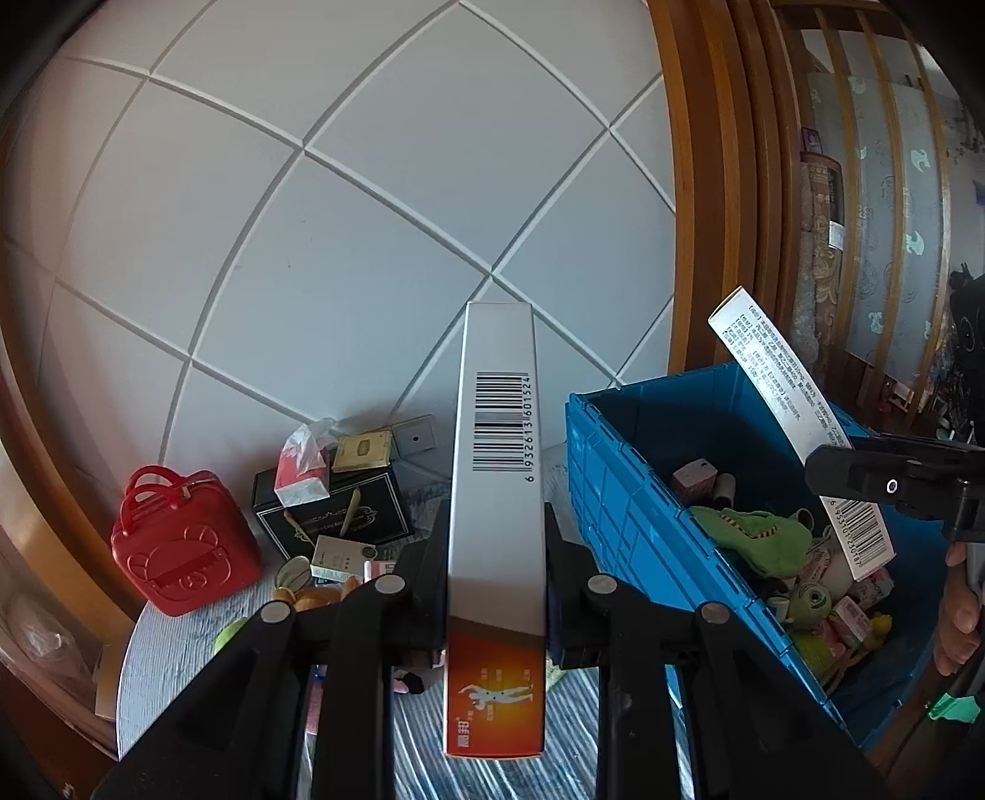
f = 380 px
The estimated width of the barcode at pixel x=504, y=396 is 0.7 inches.
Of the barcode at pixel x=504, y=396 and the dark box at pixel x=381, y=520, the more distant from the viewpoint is the dark box.
